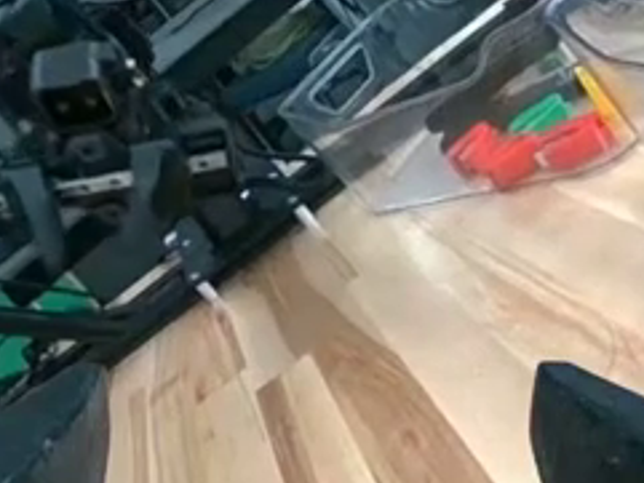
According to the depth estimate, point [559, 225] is 49.8 cm from the camera.
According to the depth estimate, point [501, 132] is 59.4 cm from the camera.
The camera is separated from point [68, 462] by 8.6 cm.
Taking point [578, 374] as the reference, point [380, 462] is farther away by 31.7 cm.
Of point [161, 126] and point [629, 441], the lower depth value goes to point [629, 441].
